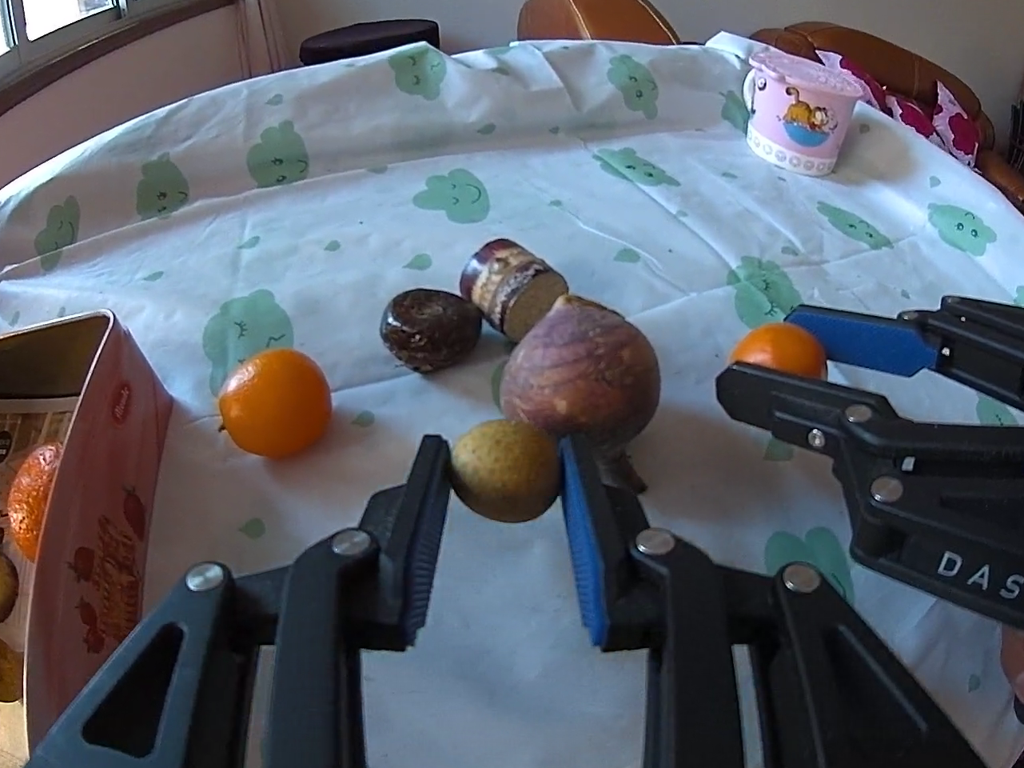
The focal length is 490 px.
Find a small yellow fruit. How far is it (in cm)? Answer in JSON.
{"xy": [504, 470], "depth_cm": 10.6}
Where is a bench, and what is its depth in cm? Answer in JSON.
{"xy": [598, 228], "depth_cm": 25.5}
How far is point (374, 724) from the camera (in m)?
0.093
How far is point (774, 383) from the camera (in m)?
0.118
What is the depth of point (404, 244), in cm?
24.6
